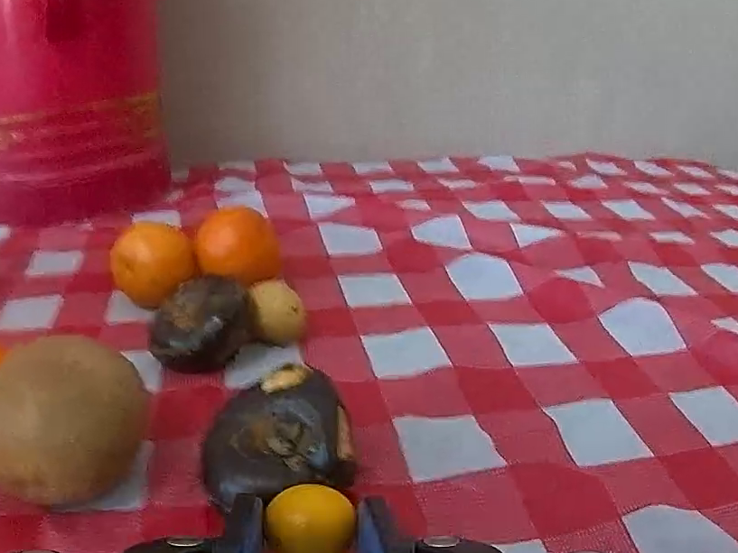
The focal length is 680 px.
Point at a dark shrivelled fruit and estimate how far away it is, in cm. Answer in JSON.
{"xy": [281, 440], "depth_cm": 16.5}
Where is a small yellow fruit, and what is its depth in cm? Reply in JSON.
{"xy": [278, 312], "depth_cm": 24.3}
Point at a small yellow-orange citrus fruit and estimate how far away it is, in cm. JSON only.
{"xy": [310, 523], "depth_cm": 13.5}
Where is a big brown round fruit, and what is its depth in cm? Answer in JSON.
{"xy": [60, 419], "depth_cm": 15.8}
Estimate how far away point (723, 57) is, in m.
0.519
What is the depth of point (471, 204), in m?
0.407
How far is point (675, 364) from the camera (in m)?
0.234
